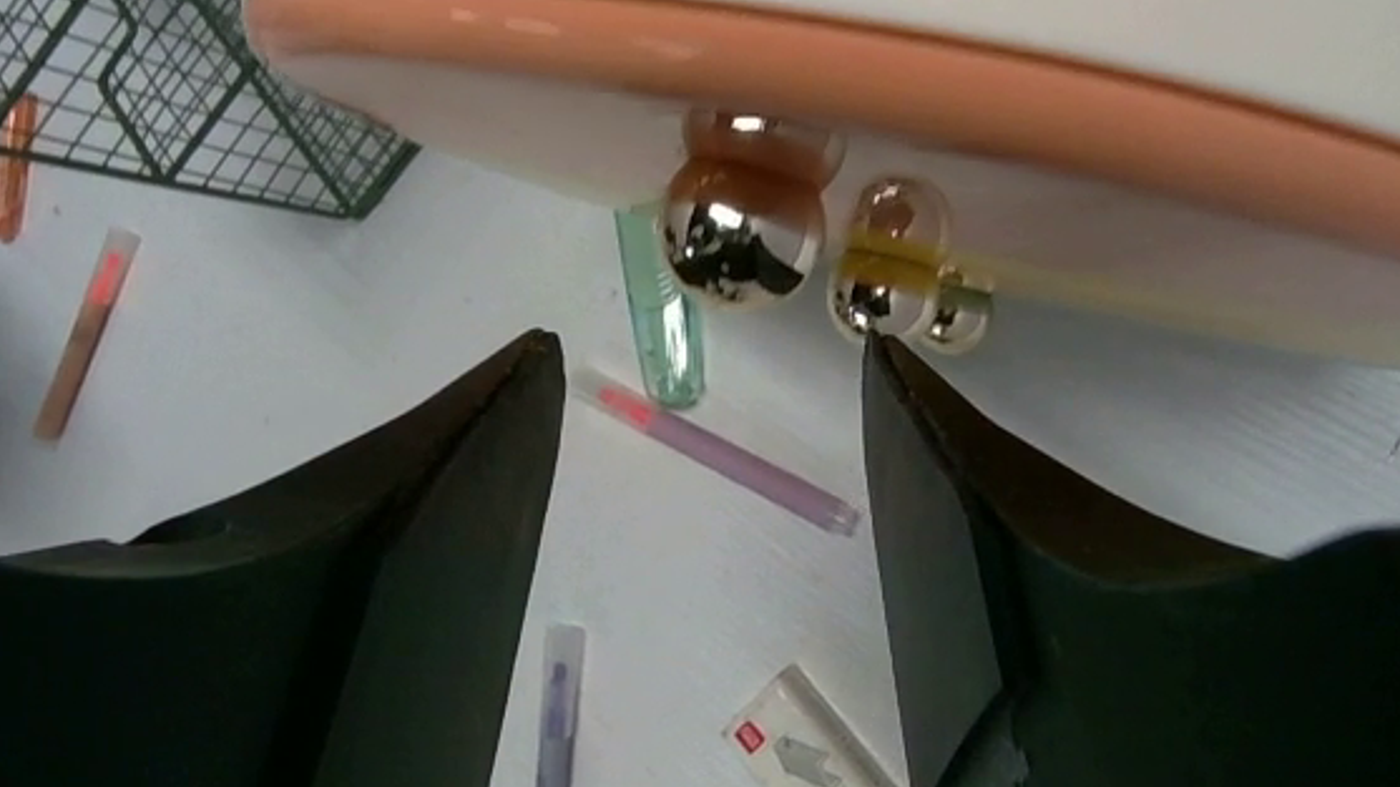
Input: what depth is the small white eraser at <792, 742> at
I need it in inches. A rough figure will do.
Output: 13 in.
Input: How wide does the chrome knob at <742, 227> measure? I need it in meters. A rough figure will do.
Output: 0.02 m.
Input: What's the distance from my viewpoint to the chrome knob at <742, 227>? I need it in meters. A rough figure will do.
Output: 0.13 m.
